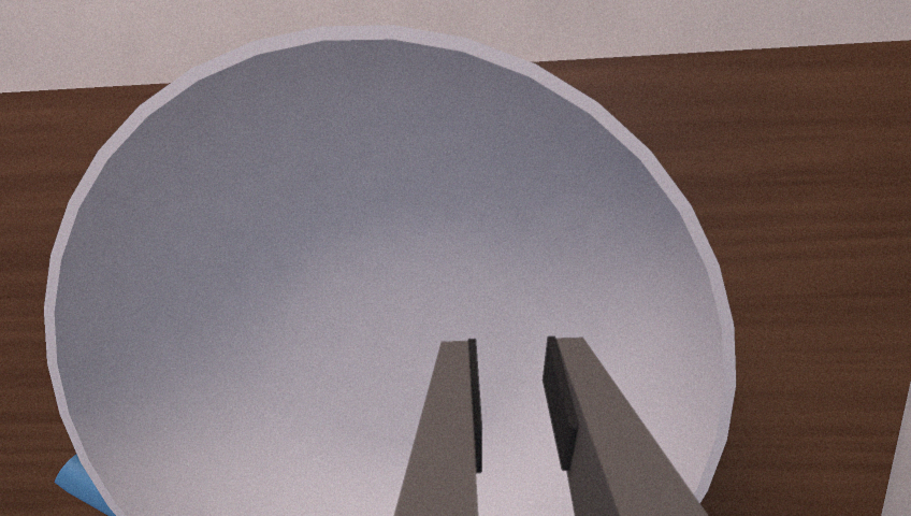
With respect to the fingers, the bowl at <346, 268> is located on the left.
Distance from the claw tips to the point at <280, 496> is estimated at 5.0 inches.
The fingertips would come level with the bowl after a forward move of 2.5 inches.
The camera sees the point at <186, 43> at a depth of 5.9 inches.
